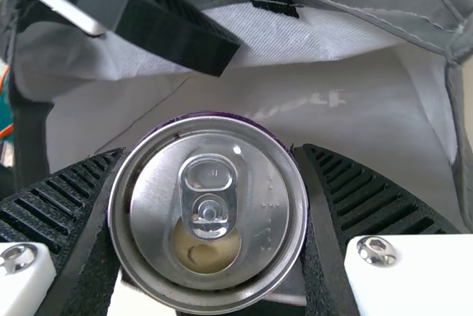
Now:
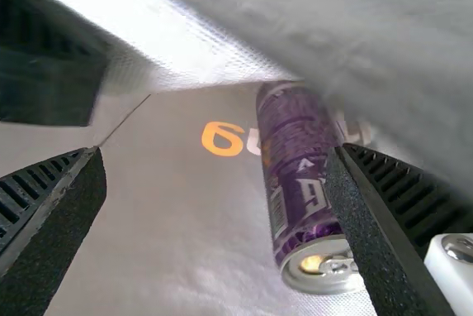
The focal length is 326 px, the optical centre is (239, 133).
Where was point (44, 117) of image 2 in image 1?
[208, 68]
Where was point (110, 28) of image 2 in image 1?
[237, 30]
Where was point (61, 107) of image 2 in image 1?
[215, 65]
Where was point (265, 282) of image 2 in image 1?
hidden
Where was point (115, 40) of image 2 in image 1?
[238, 35]
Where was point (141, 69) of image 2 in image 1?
[248, 50]
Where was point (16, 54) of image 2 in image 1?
[209, 37]
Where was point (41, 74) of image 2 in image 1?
[214, 47]
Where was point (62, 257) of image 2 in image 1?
on the gripper
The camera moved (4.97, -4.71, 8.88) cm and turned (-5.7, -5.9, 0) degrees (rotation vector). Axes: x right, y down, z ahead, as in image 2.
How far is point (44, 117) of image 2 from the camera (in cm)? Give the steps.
Match in image 1: (208, 68)
Lens distortion: small
Without the rotation = (208, 68) rotated by (5.7, 5.9, 0) degrees = (241, 34)
Parallax in x = 241 − 44 = 197 px
Pixels from centre = 241 − 239 = 2 px
Depth = (focal length × move right − pixels from centre × move ahead) ÷ parallax = (326 × 4.97 − 2 × 8.88) ÷ 197 = (1620.22 − 17.76) ÷ 197 = 1602.46 ÷ 197 = 8.1 cm
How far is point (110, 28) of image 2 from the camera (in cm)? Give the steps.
Match in image 1: (237, 30)
Lens distortion: small
Without the rotation = (237, 30) rotated by (5.7, 5.9, 0) degrees = (271, -8)
Parallax in x = 271 − 110 = 161 px
Pixels from centre = 271 − 239 = 32 px
Depth = (focal length × move right − pixels from centre × move ahead) ÷ parallax = (326 × 4.97 − 32 × 8.88) ÷ 161 = (1620.22 − 284.16) ÷ 161 = 1336.06 ÷ 161 = 8.3 cm
